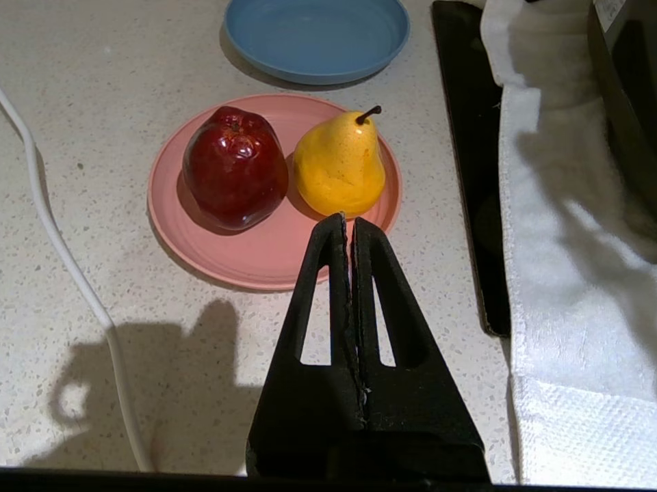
Which sits in front relative to the camera, the pink plate at (251, 258) or the red apple at (235, 175)?
The red apple.
Judging by the image, how wide do you think the red apple at (235, 175) is?
69 mm.
What distance is the white cloth at (625, 305) from the camera at?
320 mm.
What distance is the yellow fruit at (336, 158) from the camera at?
306 mm.
